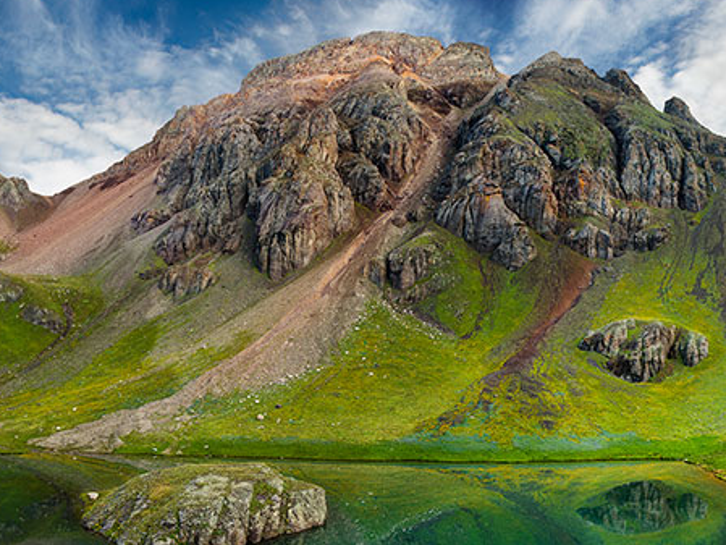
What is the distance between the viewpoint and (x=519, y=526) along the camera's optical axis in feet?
247

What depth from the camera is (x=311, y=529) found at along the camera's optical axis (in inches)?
2886

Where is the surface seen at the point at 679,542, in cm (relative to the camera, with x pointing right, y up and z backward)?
(2835, -2595, -6959)

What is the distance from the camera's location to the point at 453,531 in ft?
241

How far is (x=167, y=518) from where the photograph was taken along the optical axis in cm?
6669

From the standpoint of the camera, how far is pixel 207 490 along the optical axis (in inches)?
2770

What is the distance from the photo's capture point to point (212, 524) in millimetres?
66351

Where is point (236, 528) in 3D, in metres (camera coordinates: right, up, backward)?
(-13.06, -26.00, -67.11)

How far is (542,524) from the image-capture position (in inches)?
3001

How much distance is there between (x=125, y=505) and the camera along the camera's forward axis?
7133cm

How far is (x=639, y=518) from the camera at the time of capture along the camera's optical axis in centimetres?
8029

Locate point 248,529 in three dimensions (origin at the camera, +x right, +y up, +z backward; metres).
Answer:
(-12.05, -26.40, -67.89)
